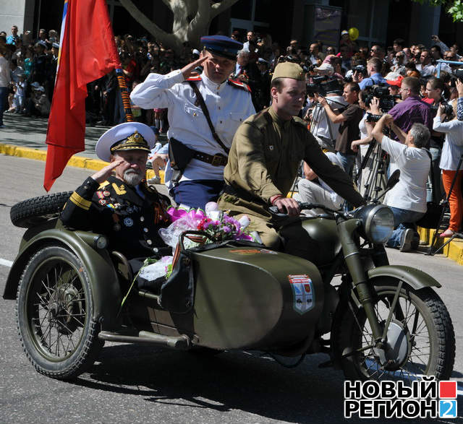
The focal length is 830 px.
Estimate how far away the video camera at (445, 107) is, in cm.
1091.4
